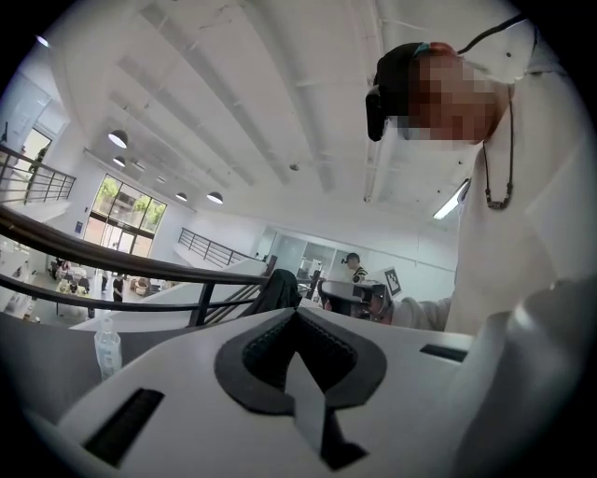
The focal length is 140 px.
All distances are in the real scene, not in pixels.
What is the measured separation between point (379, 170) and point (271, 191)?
355.3 centimetres

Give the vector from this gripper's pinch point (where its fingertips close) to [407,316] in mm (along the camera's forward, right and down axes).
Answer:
(127, 235, 117)

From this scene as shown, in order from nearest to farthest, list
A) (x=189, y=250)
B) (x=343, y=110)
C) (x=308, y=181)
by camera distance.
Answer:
1. (x=343, y=110)
2. (x=308, y=181)
3. (x=189, y=250)

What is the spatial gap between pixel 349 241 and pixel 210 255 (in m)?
5.043

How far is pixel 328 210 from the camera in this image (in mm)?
3937

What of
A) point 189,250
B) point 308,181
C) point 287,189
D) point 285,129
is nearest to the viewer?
point 285,129

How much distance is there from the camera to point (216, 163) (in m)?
4.027

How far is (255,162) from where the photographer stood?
3837 mm

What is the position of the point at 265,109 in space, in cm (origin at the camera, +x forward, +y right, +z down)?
(216.9, -59.8, -254.4)

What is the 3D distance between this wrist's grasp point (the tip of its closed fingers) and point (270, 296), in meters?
0.893

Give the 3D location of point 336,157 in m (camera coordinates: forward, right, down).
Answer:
(2.796, 0.892, -1.799)

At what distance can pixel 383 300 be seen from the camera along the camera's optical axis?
0.228 meters

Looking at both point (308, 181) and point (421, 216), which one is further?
point (308, 181)

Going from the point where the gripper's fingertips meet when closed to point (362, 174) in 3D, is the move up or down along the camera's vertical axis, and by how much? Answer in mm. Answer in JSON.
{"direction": "up", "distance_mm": 1557}

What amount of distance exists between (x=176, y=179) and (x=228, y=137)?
380.1 cm

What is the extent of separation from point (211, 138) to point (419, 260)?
626.4 centimetres

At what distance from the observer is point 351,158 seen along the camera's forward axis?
104.16 inches

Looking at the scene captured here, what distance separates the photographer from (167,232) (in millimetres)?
5063

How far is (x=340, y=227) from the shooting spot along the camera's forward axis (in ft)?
12.141

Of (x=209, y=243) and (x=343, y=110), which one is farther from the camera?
(x=209, y=243)

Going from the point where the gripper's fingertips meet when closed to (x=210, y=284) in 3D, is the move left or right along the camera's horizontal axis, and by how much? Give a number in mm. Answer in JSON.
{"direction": "left", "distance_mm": 520}

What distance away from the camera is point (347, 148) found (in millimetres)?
2469

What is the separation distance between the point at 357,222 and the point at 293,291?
2.981 metres

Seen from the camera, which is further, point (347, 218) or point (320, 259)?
point (320, 259)

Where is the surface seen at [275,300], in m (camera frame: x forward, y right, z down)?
(0.905, -0.136, 0.416)

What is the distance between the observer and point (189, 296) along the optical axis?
1840 mm

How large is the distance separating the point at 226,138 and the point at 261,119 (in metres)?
1.304
